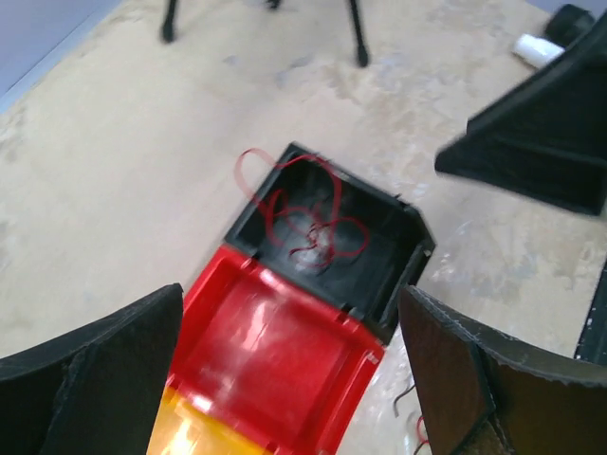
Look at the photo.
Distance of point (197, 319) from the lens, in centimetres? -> 34.2 centimetres or so.
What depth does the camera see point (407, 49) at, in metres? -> It's 0.504 metres away.
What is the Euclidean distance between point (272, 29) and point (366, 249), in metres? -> Somewhere around 0.328 metres.
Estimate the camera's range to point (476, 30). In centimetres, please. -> It's about 52.3 centimetres away.
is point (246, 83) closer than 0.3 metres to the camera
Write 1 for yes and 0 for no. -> 0
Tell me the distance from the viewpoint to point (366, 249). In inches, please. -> The camera is 16.2 inches from point (366, 249).
